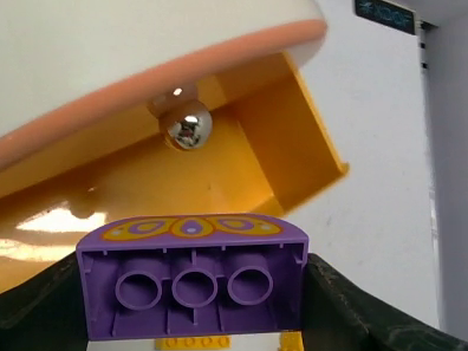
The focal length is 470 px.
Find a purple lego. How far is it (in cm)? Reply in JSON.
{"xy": [173, 275], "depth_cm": 12.7}
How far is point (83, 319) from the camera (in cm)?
13.0
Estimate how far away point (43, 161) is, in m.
0.171
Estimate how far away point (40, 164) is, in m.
0.176
